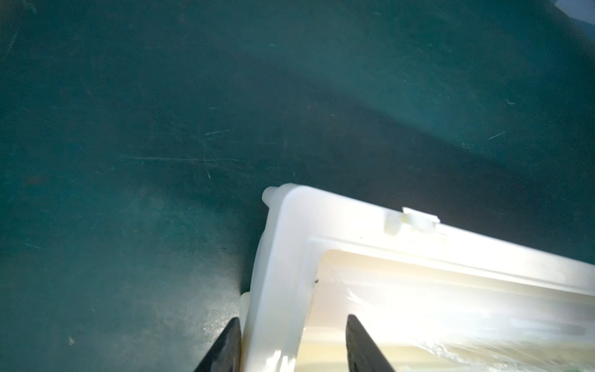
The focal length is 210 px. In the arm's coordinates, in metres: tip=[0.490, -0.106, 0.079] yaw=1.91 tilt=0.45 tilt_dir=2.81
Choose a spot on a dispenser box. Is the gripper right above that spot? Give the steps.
Dispenser box: at (290, 241)
Spot straight below the gripper: (295, 311)
Gap right in the picture ≈ -0.005 m
Gap up in the picture ≈ 0.036 m
Picture right, in the arm's axes = (cos(yaw), sin(yaw)) = (cos(1.91), sin(1.91)) = (-0.333, 0.943)
Picture up, in the arm's axes = (-sin(yaw), cos(yaw)) = (-0.943, -0.333)
Move = gap right · picture right + gap up · picture up = -0.005 · (-0.333, 0.943) + 0.036 · (-0.943, -0.333) = (-0.032, -0.017) m
New position = tip + move = (0.490, -0.106) + (-0.032, -0.017) = (0.458, -0.123) m
Length of the move = √((-0.032)² + (-0.017)²) = 0.036 m
Lined up (within 0.02 m)? 0.036 ≥ 0.02, so no
